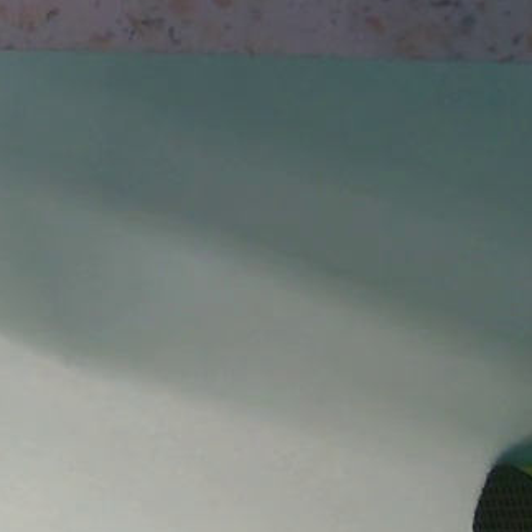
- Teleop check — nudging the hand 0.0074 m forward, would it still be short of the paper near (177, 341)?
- Yes
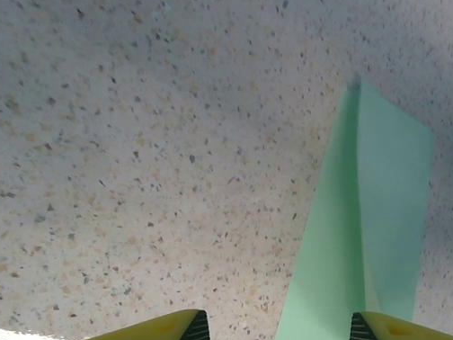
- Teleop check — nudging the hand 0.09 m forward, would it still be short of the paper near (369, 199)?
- Yes
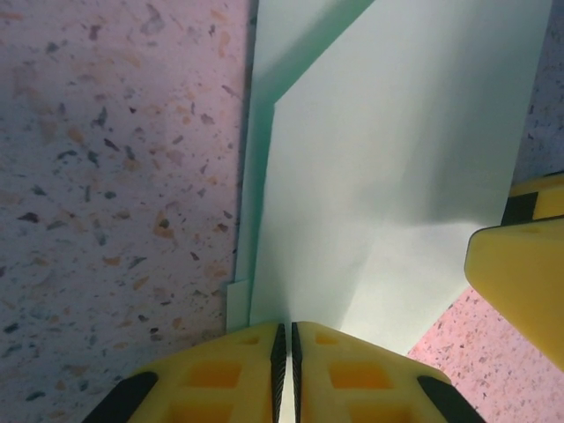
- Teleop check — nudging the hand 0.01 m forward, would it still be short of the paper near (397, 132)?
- Yes
